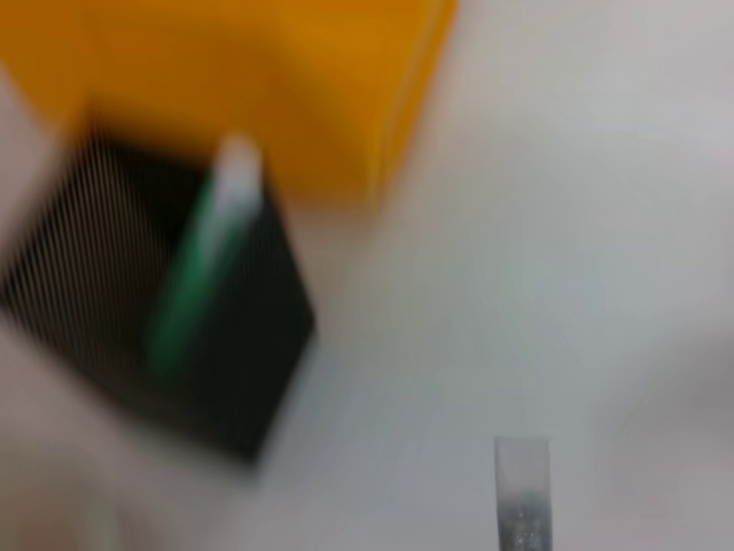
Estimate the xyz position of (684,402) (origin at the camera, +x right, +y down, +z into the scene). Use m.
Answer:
(0.130, 0.050, 0.282)

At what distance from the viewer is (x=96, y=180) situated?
246 millimetres

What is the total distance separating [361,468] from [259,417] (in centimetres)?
4.7

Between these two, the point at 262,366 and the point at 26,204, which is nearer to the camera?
the point at 262,366

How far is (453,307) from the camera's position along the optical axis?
309 millimetres

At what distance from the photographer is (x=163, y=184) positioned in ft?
0.840

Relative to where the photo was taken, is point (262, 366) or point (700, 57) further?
point (700, 57)

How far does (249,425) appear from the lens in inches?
10.65

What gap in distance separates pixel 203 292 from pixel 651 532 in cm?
18.8

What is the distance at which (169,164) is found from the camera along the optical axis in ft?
0.803

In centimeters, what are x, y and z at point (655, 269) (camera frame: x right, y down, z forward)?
(12.9, -0.4, 30.7)

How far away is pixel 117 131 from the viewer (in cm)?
23.9

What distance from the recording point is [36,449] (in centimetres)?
29.8

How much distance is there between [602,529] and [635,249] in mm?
121

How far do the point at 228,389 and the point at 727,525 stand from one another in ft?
0.624

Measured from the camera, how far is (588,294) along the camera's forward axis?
1.002ft

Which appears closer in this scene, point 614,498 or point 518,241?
point 614,498
